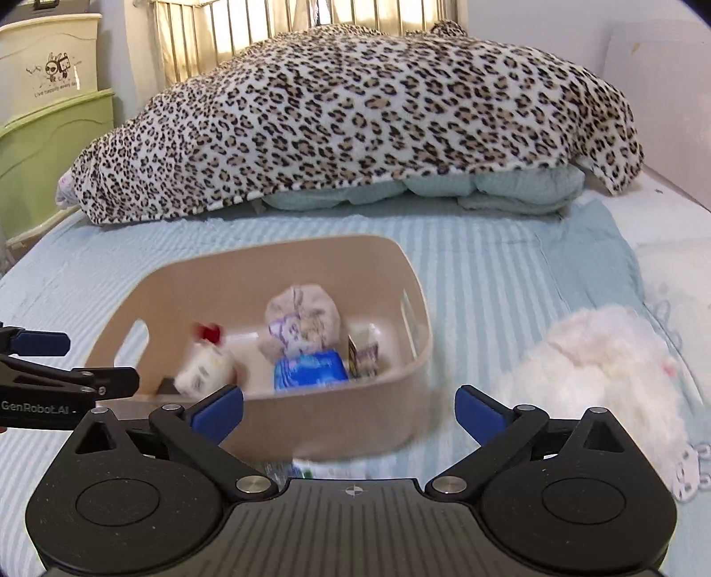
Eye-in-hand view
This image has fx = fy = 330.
* **depth order the point at (318,320) vs the point at (329,32) - farther:** the point at (329,32)
* **camera proximity the tan plastic basket at pixel (400,377) vs the point at (271,152):** the tan plastic basket at pixel (400,377)
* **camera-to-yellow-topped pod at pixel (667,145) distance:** not in view
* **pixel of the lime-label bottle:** not found
